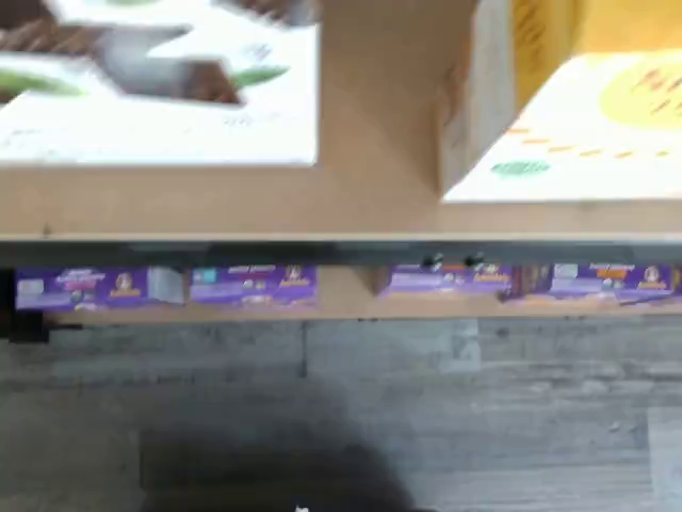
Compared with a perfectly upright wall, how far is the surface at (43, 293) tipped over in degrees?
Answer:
Around 86 degrees.
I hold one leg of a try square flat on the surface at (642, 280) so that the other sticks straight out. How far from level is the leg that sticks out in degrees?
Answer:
Around 71 degrees.
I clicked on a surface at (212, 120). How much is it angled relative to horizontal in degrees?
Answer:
Around 90 degrees.
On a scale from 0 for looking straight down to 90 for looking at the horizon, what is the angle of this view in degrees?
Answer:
Around 8 degrees.
